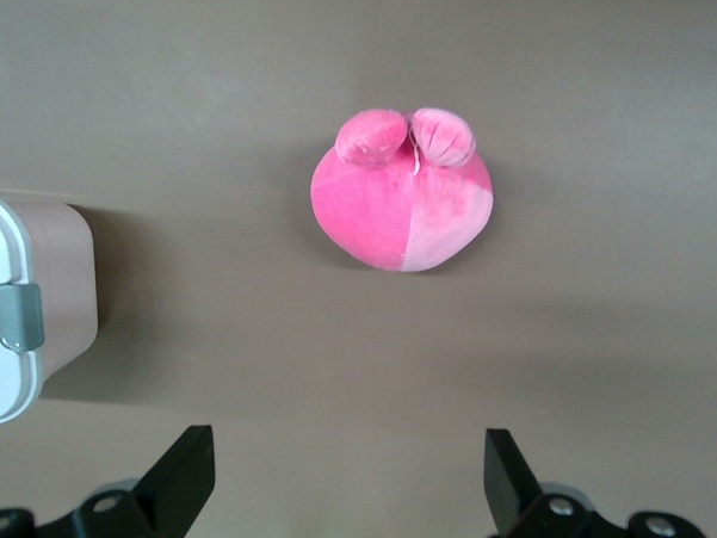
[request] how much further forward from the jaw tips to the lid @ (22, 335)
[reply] 0.252 meters.
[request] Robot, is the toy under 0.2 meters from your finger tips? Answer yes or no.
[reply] No.
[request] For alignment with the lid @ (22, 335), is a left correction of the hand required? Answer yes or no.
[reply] Yes.
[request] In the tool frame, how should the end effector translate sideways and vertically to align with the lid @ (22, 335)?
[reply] Left: 0.316 meters, down: 0.026 meters.
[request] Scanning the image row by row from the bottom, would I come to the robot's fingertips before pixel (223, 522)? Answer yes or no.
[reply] No.
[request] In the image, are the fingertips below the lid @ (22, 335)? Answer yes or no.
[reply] Yes.
